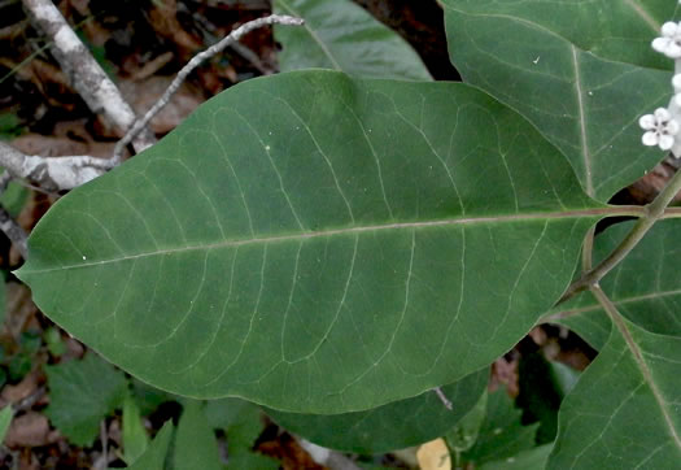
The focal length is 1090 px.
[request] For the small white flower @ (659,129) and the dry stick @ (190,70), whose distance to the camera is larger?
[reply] The dry stick
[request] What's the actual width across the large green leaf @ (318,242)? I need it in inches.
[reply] Around 2.8in
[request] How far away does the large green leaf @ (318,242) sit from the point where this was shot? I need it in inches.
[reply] Around 9.2in
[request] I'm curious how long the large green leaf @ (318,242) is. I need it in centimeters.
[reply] Around 12.5cm
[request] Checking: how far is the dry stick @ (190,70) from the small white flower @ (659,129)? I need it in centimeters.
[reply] Around 12.2cm
